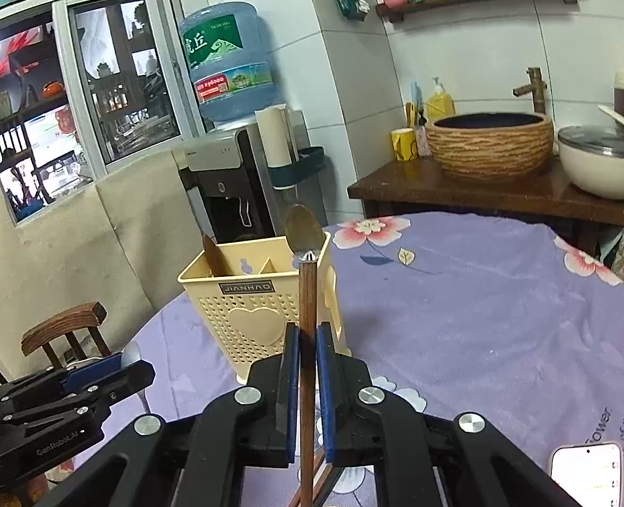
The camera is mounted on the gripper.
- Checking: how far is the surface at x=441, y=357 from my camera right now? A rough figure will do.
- 32 cm
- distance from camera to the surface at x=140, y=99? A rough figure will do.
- 97 cm
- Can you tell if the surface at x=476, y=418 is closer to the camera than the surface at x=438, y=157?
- yep
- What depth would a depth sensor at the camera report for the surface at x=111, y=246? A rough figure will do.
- 92 cm
